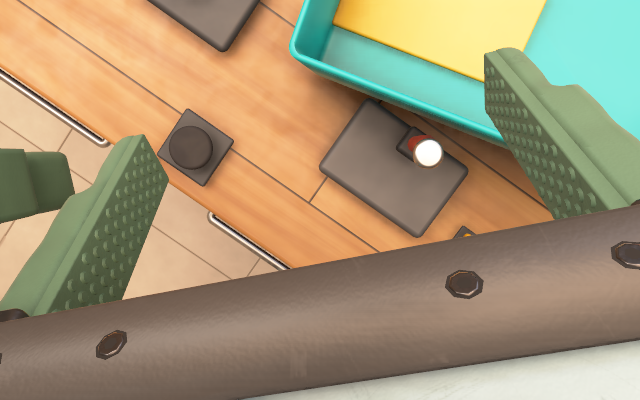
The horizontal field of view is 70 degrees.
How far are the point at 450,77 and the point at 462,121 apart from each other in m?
0.129

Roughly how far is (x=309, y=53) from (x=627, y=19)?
0.962 ft

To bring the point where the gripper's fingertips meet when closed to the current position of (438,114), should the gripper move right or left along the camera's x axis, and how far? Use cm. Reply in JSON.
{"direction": "right", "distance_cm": 9.0}

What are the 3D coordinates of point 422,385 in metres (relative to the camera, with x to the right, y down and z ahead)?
(0.011, 0.020, 0.050)

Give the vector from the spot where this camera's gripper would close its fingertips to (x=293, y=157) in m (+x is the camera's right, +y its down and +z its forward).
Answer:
(-0.026, -0.019, 0.329)

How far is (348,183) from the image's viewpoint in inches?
18.14

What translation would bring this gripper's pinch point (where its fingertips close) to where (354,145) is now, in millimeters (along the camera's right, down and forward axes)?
(37, -29, 306)

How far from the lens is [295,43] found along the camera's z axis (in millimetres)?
342

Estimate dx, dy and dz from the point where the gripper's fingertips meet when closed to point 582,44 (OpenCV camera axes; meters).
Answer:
(0.247, -0.119, 0.275)

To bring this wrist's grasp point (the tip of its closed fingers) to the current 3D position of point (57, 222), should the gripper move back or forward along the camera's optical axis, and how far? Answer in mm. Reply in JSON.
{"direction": "back", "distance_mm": 31}

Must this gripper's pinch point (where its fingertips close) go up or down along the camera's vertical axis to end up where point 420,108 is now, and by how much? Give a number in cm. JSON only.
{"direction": "up", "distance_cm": 4.3}

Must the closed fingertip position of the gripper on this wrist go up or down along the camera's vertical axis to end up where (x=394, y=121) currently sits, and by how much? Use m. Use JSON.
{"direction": "up", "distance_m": 0.052}

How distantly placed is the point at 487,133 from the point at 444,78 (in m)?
0.132

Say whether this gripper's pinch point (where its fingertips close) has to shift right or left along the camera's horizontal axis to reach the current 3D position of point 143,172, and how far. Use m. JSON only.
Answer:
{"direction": "left", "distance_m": 0.054}

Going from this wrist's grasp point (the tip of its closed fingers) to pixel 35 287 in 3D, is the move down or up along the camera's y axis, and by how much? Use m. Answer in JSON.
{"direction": "down", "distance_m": 0.045}

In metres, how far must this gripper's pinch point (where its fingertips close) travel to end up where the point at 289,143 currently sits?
0.331

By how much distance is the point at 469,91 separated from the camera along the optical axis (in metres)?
0.446

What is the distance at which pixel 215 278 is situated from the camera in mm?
1238

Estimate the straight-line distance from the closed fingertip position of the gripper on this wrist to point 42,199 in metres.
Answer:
0.093

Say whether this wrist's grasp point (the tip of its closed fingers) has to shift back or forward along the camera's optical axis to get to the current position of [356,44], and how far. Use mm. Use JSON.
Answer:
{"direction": "forward", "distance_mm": 301}
